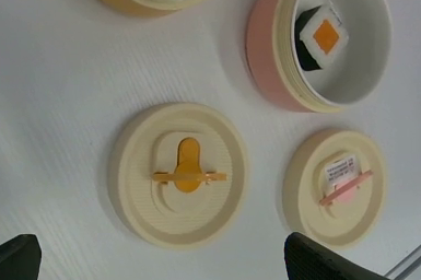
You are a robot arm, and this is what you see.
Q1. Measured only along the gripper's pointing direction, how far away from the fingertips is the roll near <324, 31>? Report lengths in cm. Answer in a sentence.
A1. The axial distance from the jaws to the roll near <324, 31> is 23.8 cm.

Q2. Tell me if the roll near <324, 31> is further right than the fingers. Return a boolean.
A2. True

